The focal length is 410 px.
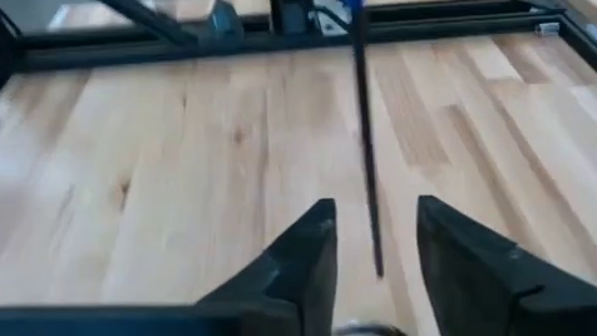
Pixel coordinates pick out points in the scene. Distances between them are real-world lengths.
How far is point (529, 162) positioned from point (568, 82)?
15.7cm

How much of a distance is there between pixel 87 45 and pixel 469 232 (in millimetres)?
594

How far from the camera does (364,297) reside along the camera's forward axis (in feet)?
1.001

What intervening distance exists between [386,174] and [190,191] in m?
0.184

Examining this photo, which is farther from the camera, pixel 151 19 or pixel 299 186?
pixel 151 19

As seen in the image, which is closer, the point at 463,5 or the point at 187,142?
the point at 187,142

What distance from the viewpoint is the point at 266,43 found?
524 mm

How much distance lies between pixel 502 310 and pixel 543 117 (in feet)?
1.425

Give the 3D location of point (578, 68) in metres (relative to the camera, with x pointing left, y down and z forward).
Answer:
(-0.349, -0.124, 0.467)

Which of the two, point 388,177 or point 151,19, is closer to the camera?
point 388,177

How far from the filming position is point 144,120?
460mm

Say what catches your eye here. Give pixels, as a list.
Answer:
- shaft (370, 174)

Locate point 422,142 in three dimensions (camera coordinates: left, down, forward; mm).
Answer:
(-127, -26, 405)

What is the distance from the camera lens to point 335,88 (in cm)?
47.3

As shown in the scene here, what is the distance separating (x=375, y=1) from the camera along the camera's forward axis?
59.7cm

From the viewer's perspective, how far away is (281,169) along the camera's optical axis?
0.396m

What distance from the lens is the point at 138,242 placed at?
35.6 centimetres

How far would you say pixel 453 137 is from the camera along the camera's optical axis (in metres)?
0.407
